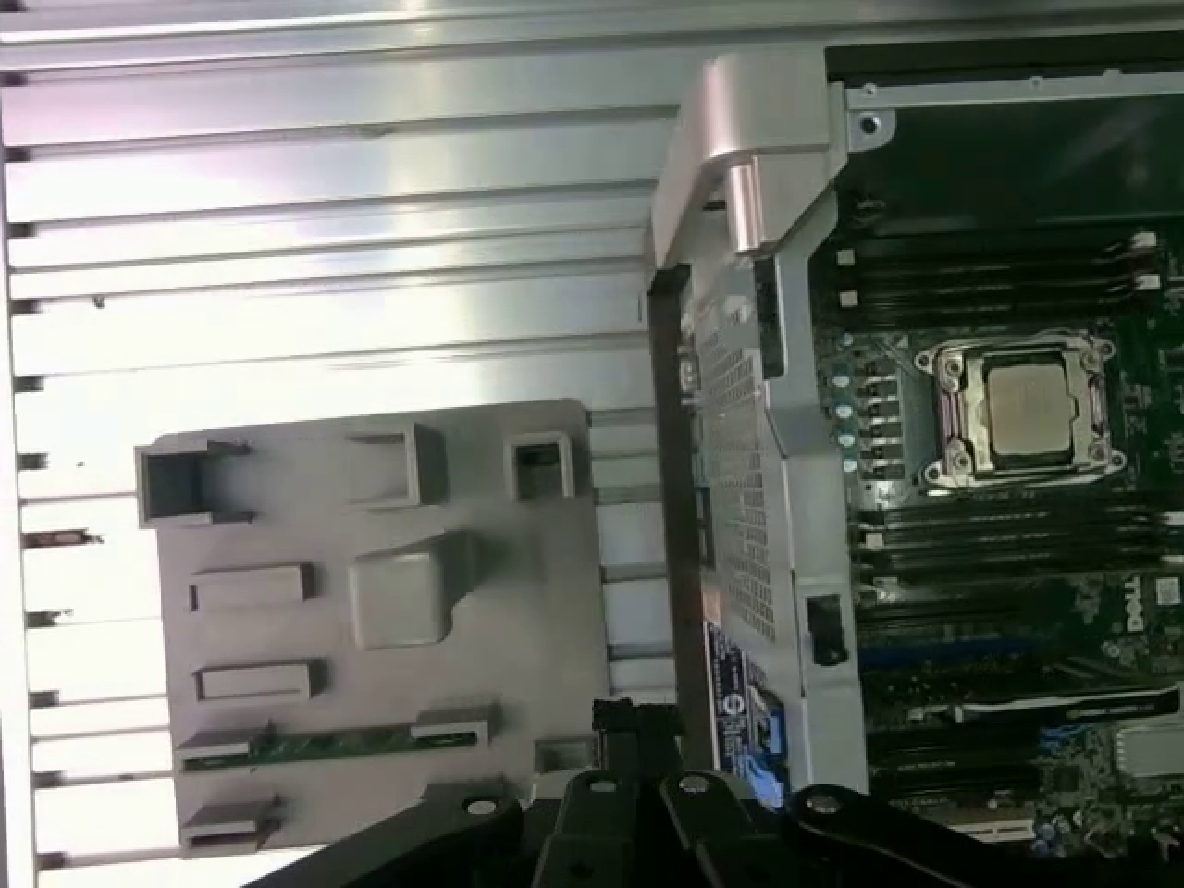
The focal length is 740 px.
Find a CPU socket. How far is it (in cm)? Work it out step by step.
Position in the image: (1022, 402)
Edges: (938, 415), (1104, 404)
Span in the image = √((1104 - 938)² + (415 - 404)²) = 166 px
Physical span ≈ 8.4 cm
Distance = focal length × physical span / span in the image = 740 × 8.4 / 166 = 37.4 cm
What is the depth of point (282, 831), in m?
0.356
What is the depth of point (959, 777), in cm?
35.2
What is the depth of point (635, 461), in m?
0.374
